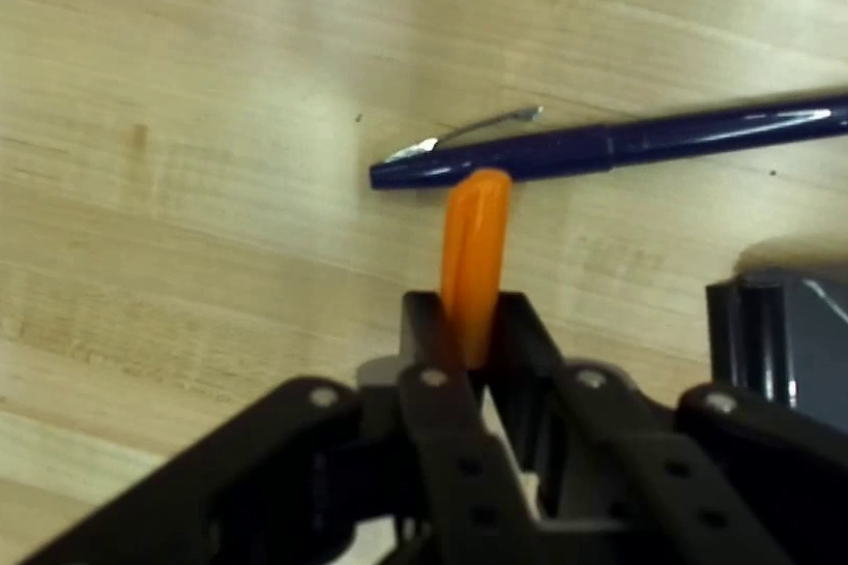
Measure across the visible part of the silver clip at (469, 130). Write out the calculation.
Physical size ≈ 4.0 cm
Opposite edges: (389, 155), (543, 109)
Size in pixels = √((543 − 389)² + (155 − 109)²) = 161 px
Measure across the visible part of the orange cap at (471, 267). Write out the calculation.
Physical size ≈ 1.1 cm
Opposite edges: (442, 264), (500, 271)
Size in pixels = √((500 − 442)² + (271 − 264)²) = 58 px
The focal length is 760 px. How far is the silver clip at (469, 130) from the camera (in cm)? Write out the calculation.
Distance from the camera = focal length × physical size / size in pixels = 760 × 4.0 / 161 = 18.9 cm
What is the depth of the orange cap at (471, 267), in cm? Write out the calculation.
Distance from the camera = focal length × physical size / size in pixels = 760 × 1.1 / 58 = 14.4 cm
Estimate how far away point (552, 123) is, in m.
0.193
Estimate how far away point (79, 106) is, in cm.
21.0
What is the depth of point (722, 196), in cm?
19.3
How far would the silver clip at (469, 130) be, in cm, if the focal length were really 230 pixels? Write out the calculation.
Distance from the camera = focal length × physical size / size in pixels = 230 × 4.0 / 161 = 5.7 cm
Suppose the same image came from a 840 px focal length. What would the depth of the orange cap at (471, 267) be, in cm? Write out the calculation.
Distance from the camera = focal length × physical size / size in pixels = 840 × 1.1 / 58 = 15.9 cm
